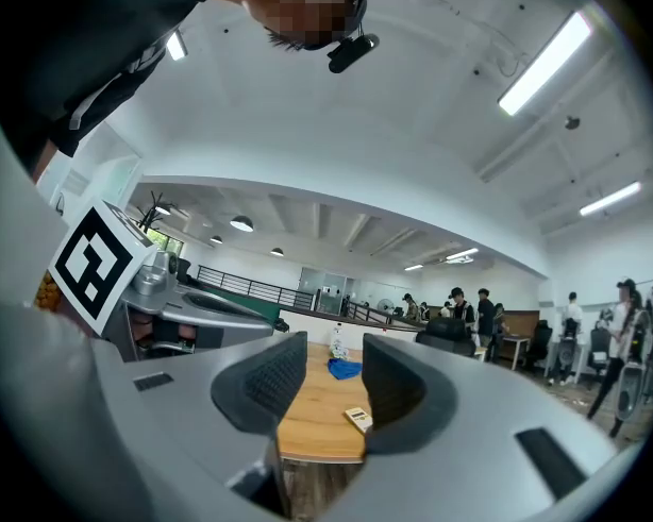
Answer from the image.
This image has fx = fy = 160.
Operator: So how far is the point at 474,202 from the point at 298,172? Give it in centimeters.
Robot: 270.0 cm
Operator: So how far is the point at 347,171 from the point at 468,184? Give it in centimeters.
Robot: 214.0 cm
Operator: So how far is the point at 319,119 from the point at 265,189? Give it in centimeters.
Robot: 143.3 cm
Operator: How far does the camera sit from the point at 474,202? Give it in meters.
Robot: 1.882 m
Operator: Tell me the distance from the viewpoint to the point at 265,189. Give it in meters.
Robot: 1.714 m
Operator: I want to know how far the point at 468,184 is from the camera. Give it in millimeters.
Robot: 1954 mm
